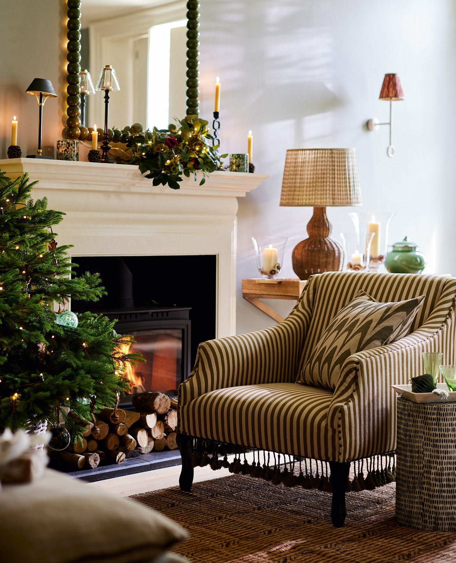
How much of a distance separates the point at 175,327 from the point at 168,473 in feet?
2.67

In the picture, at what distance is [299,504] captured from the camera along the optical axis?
2.73 meters

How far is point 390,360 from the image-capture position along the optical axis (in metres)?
2.53

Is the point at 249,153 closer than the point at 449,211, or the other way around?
the point at 249,153

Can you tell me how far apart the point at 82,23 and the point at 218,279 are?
1.42 meters

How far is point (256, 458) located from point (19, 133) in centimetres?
182

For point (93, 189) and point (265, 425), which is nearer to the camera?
point (265, 425)

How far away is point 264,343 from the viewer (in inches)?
117

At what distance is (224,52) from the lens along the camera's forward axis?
13.3 ft

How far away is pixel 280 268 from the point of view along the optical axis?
13.1 feet

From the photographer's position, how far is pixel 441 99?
5.41m

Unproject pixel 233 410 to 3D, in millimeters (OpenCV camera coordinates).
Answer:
(20, 449, 2596)

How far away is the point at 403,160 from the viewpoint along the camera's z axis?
515 cm

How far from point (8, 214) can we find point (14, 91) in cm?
88

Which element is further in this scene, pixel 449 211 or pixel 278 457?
pixel 449 211

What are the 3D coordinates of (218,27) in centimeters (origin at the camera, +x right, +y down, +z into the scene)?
(-5, -138, 404)

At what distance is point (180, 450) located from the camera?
2795mm

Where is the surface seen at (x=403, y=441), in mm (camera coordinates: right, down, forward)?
(573, 523, 2436)

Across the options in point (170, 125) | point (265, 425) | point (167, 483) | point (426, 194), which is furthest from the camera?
point (426, 194)

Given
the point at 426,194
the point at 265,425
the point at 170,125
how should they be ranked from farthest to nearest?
the point at 426,194
the point at 170,125
the point at 265,425

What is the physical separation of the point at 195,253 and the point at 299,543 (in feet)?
5.92

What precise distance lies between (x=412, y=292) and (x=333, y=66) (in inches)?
88.2

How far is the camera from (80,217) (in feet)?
10.9
